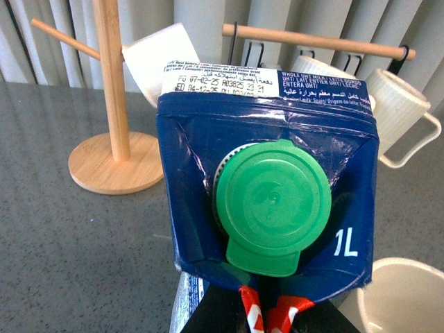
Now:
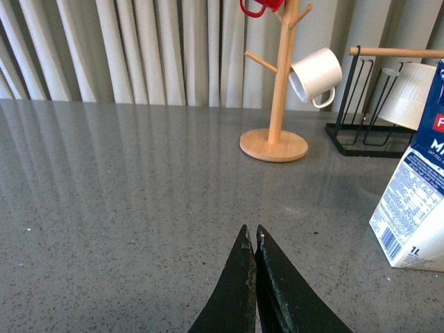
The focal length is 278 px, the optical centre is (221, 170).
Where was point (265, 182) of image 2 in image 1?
[71, 239]
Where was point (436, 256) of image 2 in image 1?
out of view
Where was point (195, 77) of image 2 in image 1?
[37, 44]
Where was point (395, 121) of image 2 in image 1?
hidden
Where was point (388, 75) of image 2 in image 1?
hidden
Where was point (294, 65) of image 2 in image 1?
[126, 47]
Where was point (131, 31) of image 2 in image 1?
out of view
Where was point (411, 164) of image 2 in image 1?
hidden
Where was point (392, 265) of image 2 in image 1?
out of view
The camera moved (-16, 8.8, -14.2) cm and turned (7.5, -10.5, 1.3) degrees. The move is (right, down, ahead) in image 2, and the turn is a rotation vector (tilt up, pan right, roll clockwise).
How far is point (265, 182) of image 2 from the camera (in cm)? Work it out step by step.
Same point in image 1: (71, 239)
Lens distortion: small
Without the rotation = (71, 239) rotated by (-7.5, 10.5, -1.3) degrees = (129, 275)
Disparity in x = 129 − 265 = -136 px
Pixels from centre = 129 − 221 = -92 px
Depth = (focal length × move right − pixels from centre × move ahead) ÷ disparity = (278 × (-16) − (-92) × (-14.2)) ÷ (-136) = (-4448 − 1306.4) ÷ (-136) = -5754.4 ÷ (-136) = 42.3 cm
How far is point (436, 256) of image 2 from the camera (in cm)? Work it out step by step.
Same point in image 1: out of view, so can't triangulate
Estimated depth ≈ 26.1 cm
